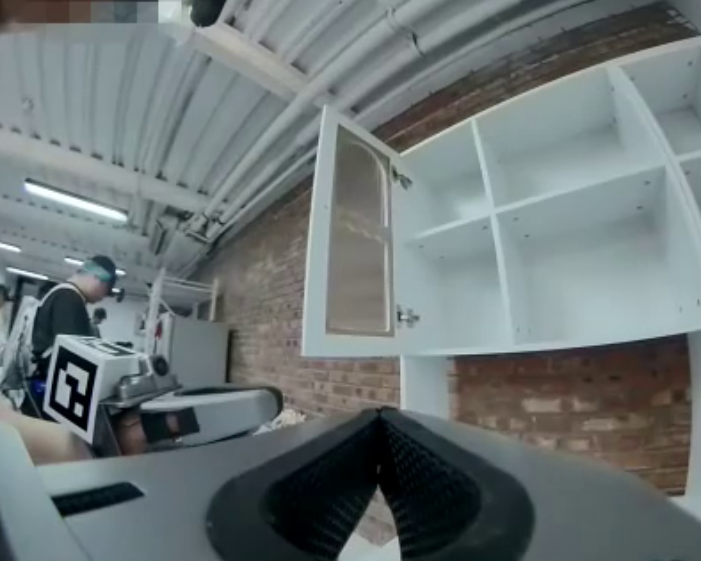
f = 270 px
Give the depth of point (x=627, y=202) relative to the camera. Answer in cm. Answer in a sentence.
The depth of point (x=627, y=202) is 42.4cm.
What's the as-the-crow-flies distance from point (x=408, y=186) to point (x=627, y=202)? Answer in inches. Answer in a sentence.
Measured in 3D, the distance from point (x=408, y=186) to point (x=627, y=202) is 24.8in.
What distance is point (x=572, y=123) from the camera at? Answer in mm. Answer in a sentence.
The distance from the camera to point (x=572, y=123) is 567mm.
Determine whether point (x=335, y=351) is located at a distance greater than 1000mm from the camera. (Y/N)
N
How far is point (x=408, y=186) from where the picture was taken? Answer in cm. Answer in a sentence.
From where the picture was taken, point (x=408, y=186) is about 83.9cm away.
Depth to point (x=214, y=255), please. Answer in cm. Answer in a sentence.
Point (x=214, y=255) appears at a camera distance of 343.3cm.
